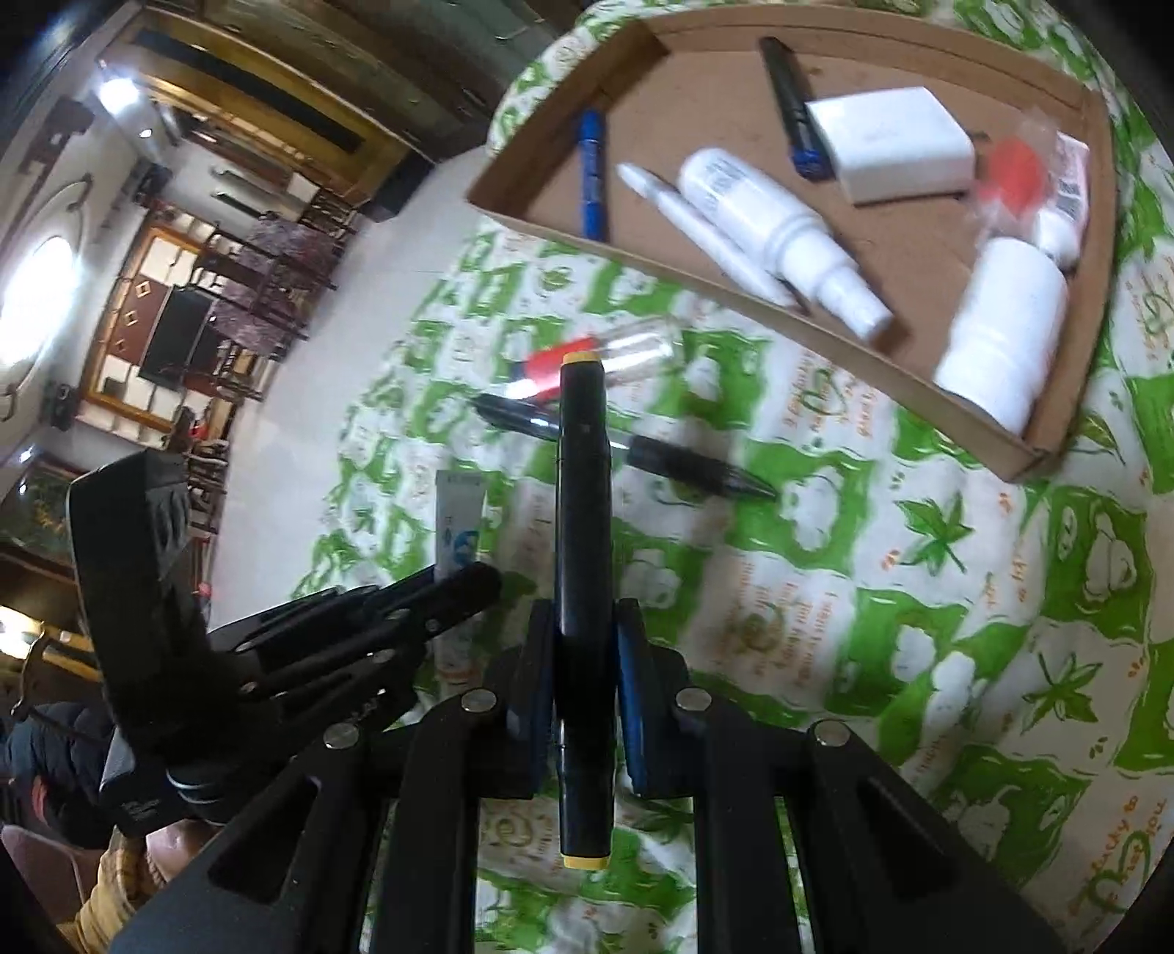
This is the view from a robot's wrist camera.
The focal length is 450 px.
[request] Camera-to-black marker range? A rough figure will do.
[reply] Roughly 12 centimeters from the viewpoint.
